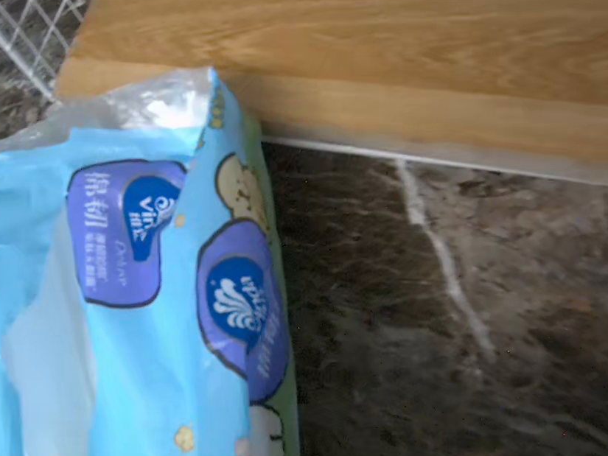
Query: what is distance of the point at (343, 31) to the camera
A. 17.3 centimetres
B. 34.2 centimetres
C. 67.8 centimetres
D. 8.7 centimetres
Result: A. 17.3 centimetres
Query: How far off is the point at (462, 4) from whoever took this picture?
A. 9.6 centimetres
B. 16.9 centimetres
Result: B. 16.9 centimetres
Query: The light blue pack at (119, 339) or the point at (558, 216): which one is farther away from the camera?
A. the point at (558, 216)
B. the light blue pack at (119, 339)
Result: A. the point at (558, 216)
Query: checking depth order, the point at (118, 138) or the point at (282, 8) nearer the camera?
A. the point at (118, 138)
B. the point at (282, 8)
Result: A. the point at (118, 138)
